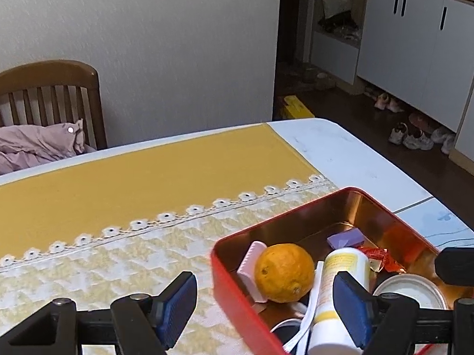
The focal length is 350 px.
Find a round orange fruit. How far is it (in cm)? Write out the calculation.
Position in the image: (285, 270)
Endpoints: (254, 273), (314, 273)
Apparent size = 314 - 254 = 60 px
Actual size: about 5.2 cm
Depth = focal length * actual size / apparent size = 350 * 5.2 / 60 = 30.3 cm
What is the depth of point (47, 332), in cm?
7.6
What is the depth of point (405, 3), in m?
1.931
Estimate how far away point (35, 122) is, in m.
0.965
